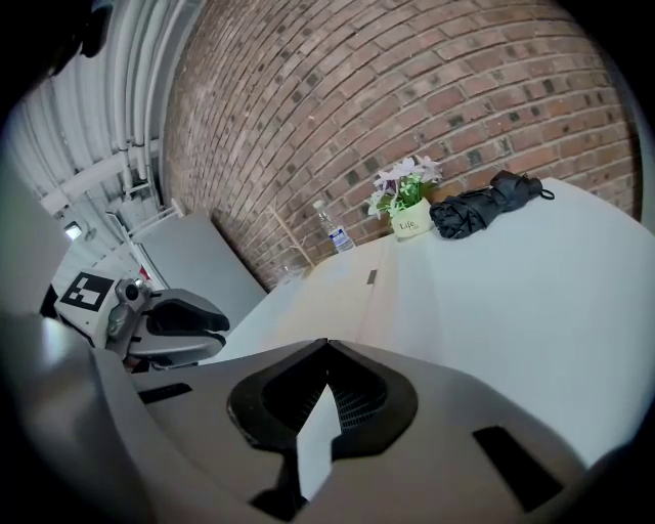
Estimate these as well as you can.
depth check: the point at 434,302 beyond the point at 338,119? No
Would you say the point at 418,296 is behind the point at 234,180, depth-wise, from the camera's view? No
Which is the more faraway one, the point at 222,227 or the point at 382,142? Comparing the point at 222,227 with the point at 382,142, the object at greater depth is the point at 222,227.
